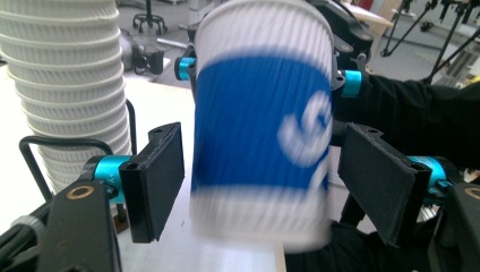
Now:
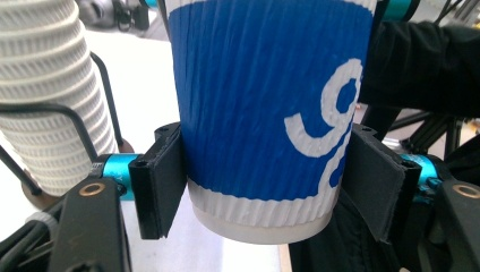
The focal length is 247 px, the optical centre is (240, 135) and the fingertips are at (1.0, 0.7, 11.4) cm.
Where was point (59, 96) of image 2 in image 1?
[99, 133]
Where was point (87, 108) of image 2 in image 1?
[117, 144]
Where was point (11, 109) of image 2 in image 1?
[60, 142]
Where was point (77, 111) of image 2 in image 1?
[110, 146]
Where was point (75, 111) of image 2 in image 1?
[109, 146]
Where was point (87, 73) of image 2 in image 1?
[122, 115]
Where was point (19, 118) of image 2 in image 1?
[64, 150]
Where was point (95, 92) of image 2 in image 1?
[125, 131]
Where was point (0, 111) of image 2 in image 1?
[52, 143]
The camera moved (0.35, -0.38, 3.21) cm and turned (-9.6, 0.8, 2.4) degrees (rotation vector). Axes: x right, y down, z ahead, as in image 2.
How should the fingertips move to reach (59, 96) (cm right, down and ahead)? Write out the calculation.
Match in image 1: (99, 133)
Lens distortion: small
With the camera's turn undone = (99, 133) rotated by (9.6, -0.8, -2.4) degrees = (92, 97)
Parallax in x = 92 - 59 = 33 px
Pixels from centre = 92 - 240 = -148 px
Depth = (focal length * move right - pixels from centre * move ahead) / parallax = (247 * 0.35 - (-148) * 3.21) / 33 = (86.45 - (-475.08)) / 33 = 561.53 / 33 = 17.0 cm
Right of the camera = (x - centre x) * depth / focal length = (59 - 240) * 17.0 / 247 = -12.5 cm
Down from the camera = (y - centre y) * depth / focal length = (96 - 135) * 17.0 / 247 = -2.7 cm
Offset = (right, down, depth) - fingertips = (-12.5, -2.7, 17.0) - (1.0, 0.7, 11.4) = (-13.5, -3.4, 5.6) cm
Between the fingers? no
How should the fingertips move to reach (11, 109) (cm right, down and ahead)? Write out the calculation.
Match in image 1: (60, 142)
Lens distortion: small
With the camera's turn undone = (60, 142) rotated by (9.6, -0.8, -2.4) degrees = (53, 108)
Parallax in x = 53 - 11 = 42 px
Pixels from centre = 53 - 240 = -187 px
Depth = (focal length * move right - pixels from centre * move ahead) / parallax = (247 * 0.35 - (-187) * 3.21) / 42 = (86.45 - (-600.27)) / 42 = 686.72 / 42 = 16.4 cm
Right of the camera ~ -15.4 cm
Down from the camera ~ -1.8 cm
Offset = (right, down, depth) - fingertips = (-15.4, -1.8, 16.4) - (1.0, 0.7, 11.4) = (-16.4, -2.5, 5.0) cm
Between the fingers? no
